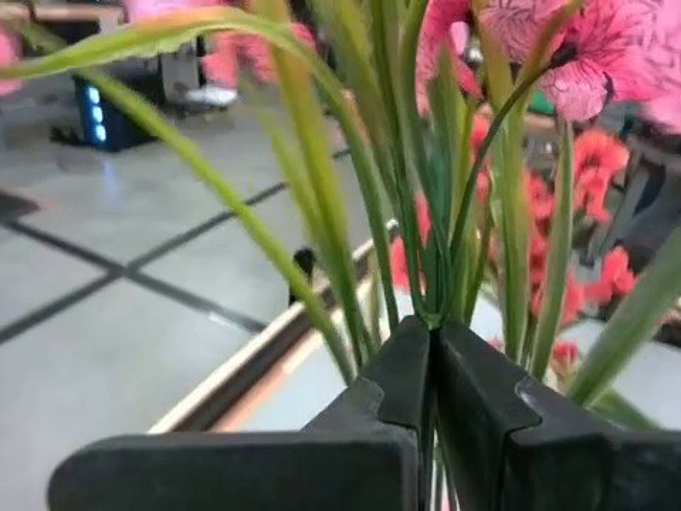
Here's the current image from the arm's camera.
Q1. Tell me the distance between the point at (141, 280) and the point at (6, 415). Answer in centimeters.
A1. about 78.8 cm

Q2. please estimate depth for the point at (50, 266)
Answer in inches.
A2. about 89.4 in

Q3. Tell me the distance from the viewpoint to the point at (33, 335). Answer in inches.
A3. about 72.7 in

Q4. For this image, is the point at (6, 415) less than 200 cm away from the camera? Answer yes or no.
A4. yes

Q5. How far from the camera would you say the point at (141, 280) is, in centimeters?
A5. about 220.0 cm

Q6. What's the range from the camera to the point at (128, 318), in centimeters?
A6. about 196.7 cm

